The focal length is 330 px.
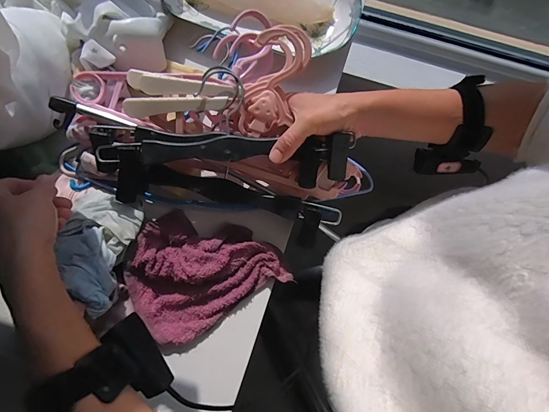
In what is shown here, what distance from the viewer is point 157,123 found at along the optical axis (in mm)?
385

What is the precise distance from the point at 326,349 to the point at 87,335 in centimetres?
19.1

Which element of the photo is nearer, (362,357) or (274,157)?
(362,357)

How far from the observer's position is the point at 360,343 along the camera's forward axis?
0.864 feet

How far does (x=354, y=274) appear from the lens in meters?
0.329

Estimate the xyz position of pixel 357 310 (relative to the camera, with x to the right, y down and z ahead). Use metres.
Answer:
(0.075, 0.094, 0.296)

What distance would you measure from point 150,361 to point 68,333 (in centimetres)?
7.6

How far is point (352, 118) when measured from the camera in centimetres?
34.7

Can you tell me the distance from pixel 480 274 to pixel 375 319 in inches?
3.61

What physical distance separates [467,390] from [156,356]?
24.0cm

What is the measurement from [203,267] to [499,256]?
0.984ft

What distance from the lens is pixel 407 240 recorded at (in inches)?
13.13

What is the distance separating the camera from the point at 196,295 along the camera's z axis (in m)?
0.408

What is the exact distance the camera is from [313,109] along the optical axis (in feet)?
1.163

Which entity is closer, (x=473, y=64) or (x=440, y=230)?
(x=440, y=230)

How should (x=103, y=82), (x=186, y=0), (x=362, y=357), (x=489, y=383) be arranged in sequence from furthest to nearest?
1. (x=186, y=0)
2. (x=103, y=82)
3. (x=362, y=357)
4. (x=489, y=383)

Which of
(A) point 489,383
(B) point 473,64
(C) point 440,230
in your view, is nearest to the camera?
(A) point 489,383

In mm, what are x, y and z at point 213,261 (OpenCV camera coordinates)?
(-75, 68, 402)

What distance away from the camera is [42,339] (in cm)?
22.3

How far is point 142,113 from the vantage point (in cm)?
37.2

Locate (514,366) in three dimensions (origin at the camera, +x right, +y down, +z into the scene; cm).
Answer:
(12.3, 8.3, 16.8)

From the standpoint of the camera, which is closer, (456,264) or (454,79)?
(456,264)

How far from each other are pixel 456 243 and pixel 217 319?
28.4 centimetres
